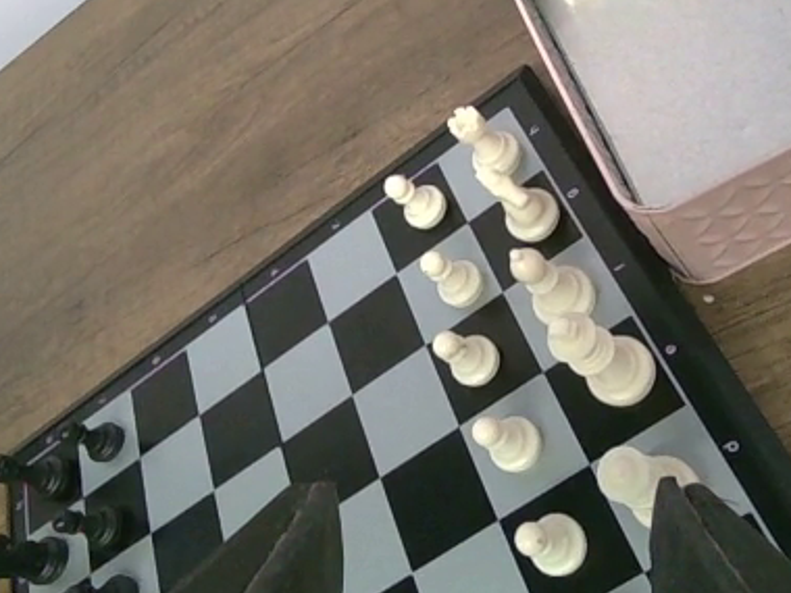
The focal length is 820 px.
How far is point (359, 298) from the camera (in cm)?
29.2
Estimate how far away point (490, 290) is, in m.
0.265
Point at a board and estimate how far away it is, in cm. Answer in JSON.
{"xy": [307, 377], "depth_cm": 28.8}
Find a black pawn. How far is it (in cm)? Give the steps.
Pixel: (103, 440)
Edges: (65, 442), (123, 442)
Size in pixels = 123 - 65 = 58 px
Real size ≈ 2.3 cm
Distance from the camera = focal length · real size / size in pixels = 820 · 2.3 / 58 = 32.5 cm
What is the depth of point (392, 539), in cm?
24.6
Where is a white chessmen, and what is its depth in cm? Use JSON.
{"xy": [560, 290], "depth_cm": 23.6}
